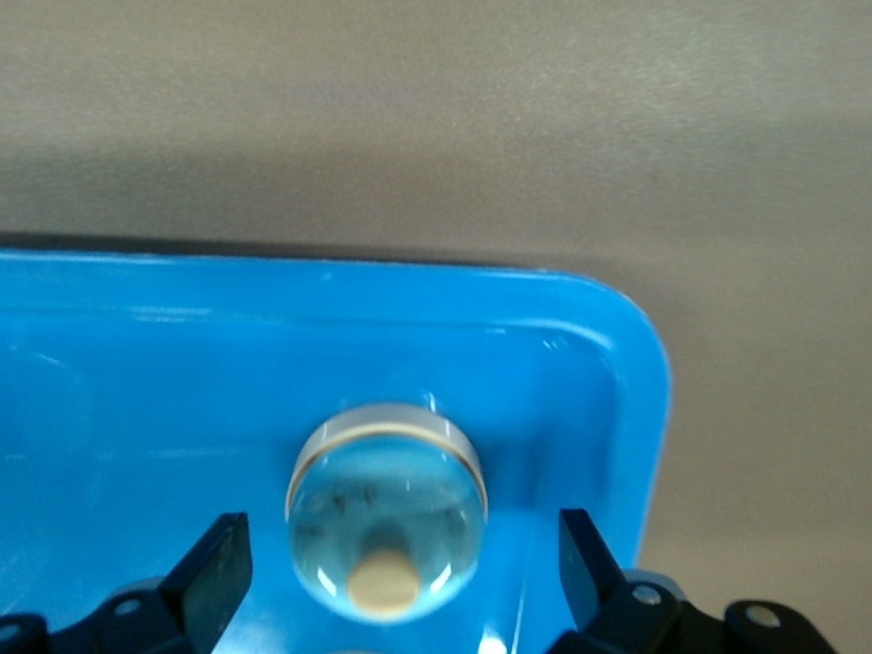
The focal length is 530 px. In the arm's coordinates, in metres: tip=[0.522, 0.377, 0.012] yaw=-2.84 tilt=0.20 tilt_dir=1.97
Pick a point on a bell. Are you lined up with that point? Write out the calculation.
Bell: at (388, 511)
Where the gripper would land: (404, 521)
Offset right in the picture ≈ -0.003 m
Offset up in the picture ≈ 0.017 m
Picture right, in the arm's axes = (cos(yaw), sin(yaw)) = (cos(-2.84), sin(-2.84)) = (-0.955, -0.297)
Picture up, in the arm's axes = (-sin(yaw), cos(yaw)) = (0.297, -0.955)
Move = offset right * picture right + offset up * picture up = -0.003 * (-0.955, -0.297) + 0.017 * (0.297, -0.955) = (0.008, -0.015) m
New position = tip + move = (0.522, 0.377) + (0.008, -0.015) = (0.530, 0.362) m
Distance to move = sqrt(0.008^2 + (-0.015)^2) = 0.017 m
Lined up (within 0.02 m)? 0.017 < 0.02, so yes
